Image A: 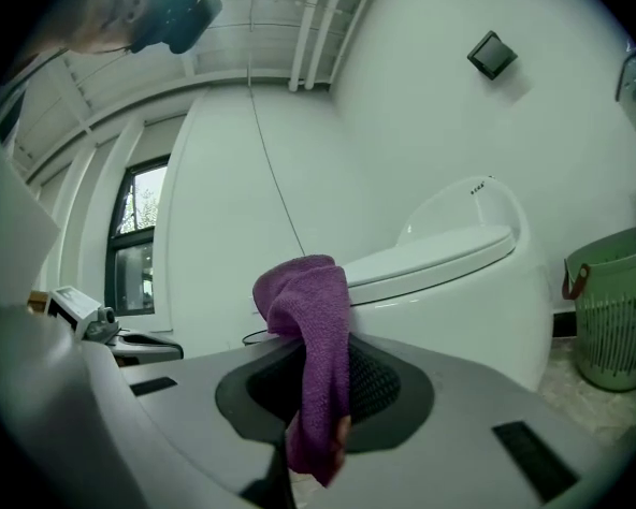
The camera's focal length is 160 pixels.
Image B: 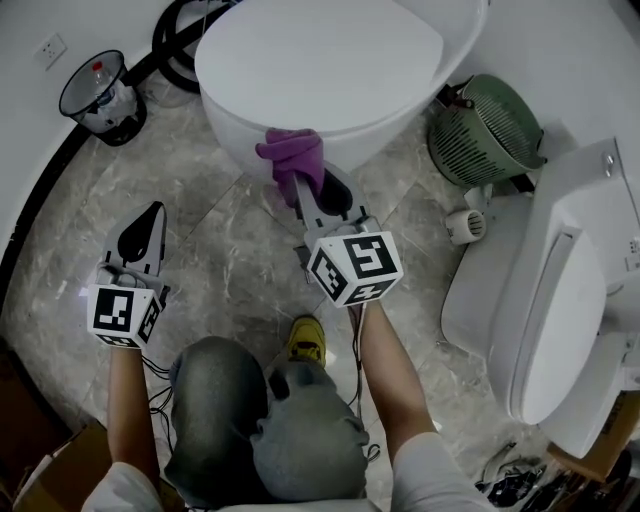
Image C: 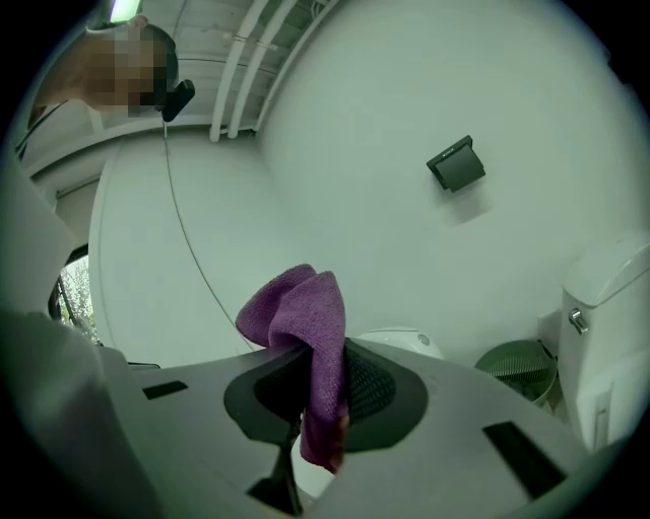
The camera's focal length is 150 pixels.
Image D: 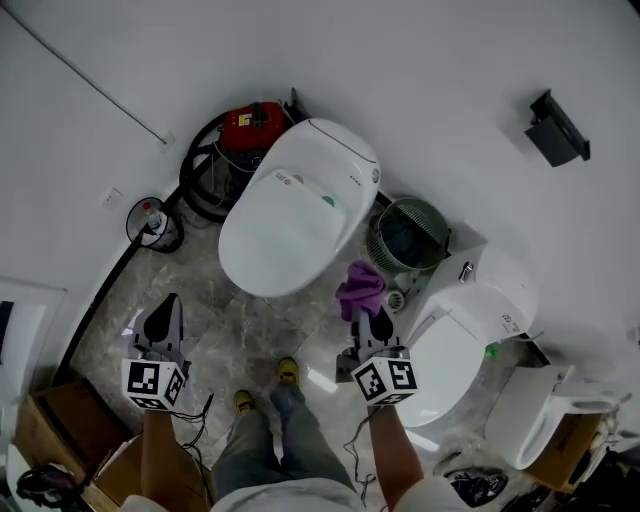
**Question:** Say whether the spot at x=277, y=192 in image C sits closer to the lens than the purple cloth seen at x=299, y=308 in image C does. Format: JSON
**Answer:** {"result": false}

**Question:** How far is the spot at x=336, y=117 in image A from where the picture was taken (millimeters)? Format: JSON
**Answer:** {"result_mm": 1434}

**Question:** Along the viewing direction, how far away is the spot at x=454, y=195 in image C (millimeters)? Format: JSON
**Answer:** {"result_mm": 464}

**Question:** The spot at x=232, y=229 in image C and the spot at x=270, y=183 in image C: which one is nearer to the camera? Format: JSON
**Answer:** {"result": "spot at x=232, y=229 in image C"}

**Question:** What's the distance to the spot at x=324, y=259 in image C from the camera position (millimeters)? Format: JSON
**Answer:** {"result_mm": 1124}

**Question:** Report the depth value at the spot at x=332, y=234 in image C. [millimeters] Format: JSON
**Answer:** {"result_mm": 1001}

